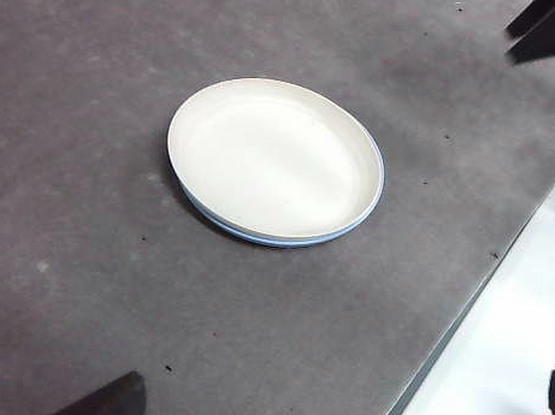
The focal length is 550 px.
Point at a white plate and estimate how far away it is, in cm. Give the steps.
Pixel: (275, 158)
Edge pixels: (166, 136), (382, 190)
Span in the image = √((382 − 166)² + (190 − 136)²) = 223 px
Real span ≈ 20.5 cm
Depth = focal length × real span ÷ span in the image = 550 × 20.5 ÷ 223 = 50.6 cm
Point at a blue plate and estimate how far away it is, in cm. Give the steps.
Pixel: (271, 236)
Edge pixels: (169, 128), (379, 198)
Span in the image = √((379 − 169)² + (198 − 128)²) = 221 px
Real span ≈ 20.5 cm
Depth = focal length × real span ÷ span in the image = 550 × 20.5 ÷ 221 = 51.0 cm
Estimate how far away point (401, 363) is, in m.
0.460
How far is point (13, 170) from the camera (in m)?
0.489
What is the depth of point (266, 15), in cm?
68.6
